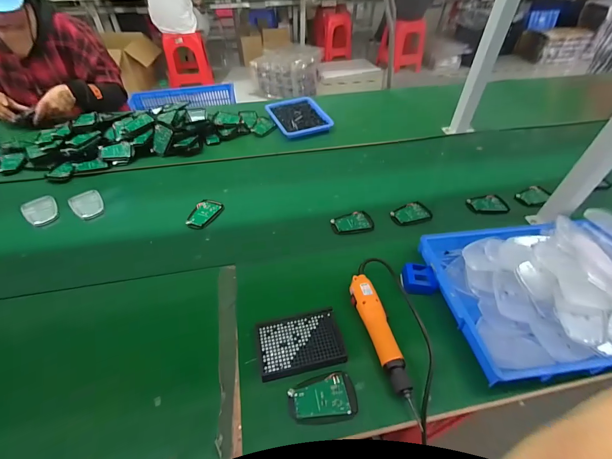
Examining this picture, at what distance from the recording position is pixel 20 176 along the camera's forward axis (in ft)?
3.025

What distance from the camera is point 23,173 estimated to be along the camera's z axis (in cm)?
93.9

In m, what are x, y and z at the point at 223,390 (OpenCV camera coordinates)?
(-0.124, 0.240, 0.454)

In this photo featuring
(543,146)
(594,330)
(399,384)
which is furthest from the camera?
(543,146)

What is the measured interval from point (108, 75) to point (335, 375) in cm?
134.8

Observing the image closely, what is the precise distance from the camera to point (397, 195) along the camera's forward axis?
1.010m

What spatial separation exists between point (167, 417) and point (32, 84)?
1277mm

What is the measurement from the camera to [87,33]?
1.120 meters

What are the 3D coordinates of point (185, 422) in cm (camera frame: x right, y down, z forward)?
(-22.1, 35.4, 55.7)

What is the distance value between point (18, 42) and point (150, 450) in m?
1.346

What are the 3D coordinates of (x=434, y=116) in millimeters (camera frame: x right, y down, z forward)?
(707, -623, 1671)

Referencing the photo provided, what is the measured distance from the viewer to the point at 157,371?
53.8 cm

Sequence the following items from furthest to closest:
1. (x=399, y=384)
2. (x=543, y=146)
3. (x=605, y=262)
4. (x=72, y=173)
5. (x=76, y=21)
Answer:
1. (x=76, y=21)
2. (x=543, y=146)
3. (x=72, y=173)
4. (x=605, y=262)
5. (x=399, y=384)

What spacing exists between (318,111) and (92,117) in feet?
2.360

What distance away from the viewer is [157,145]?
0.909 meters

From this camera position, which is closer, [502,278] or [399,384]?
[399,384]

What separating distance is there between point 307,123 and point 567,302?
833mm

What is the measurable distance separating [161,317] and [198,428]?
22.2 cm

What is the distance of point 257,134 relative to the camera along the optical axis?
1.003m

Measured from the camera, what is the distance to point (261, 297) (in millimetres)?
699

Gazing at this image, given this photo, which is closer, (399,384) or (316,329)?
(399,384)

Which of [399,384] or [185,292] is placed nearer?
[399,384]

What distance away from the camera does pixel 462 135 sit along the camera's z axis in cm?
100.0
